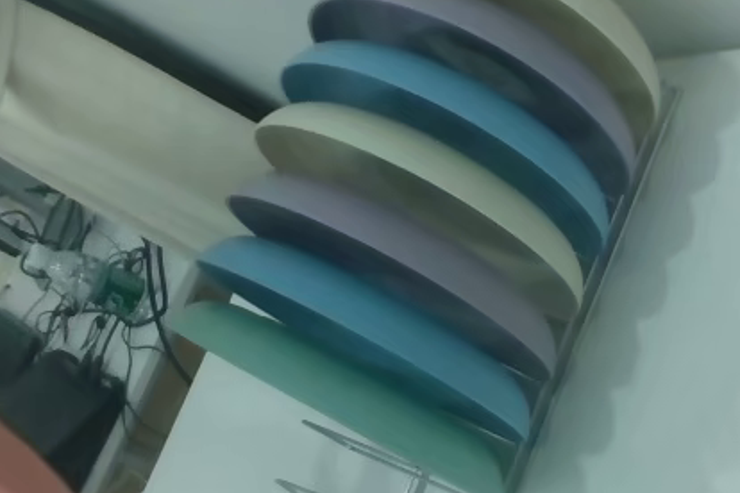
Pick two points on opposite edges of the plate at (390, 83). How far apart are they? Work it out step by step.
Real size ≈ 16.6 cm
Edges: (311, 48), (606, 219)
Apparent size = √((606 - 311)² + (219 - 48)²) = 341 px
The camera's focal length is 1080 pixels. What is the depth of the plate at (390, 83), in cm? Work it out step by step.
Depth = focal length × real size / apparent size = 1080 × 16.6 / 341 = 52.6 cm
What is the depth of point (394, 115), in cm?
50.0
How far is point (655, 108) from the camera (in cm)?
56.3
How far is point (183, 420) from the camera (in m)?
1.00
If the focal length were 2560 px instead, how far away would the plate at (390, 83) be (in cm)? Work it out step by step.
Depth = focal length × real size / apparent size = 2560 × 16.6 / 341 = 124.6 cm
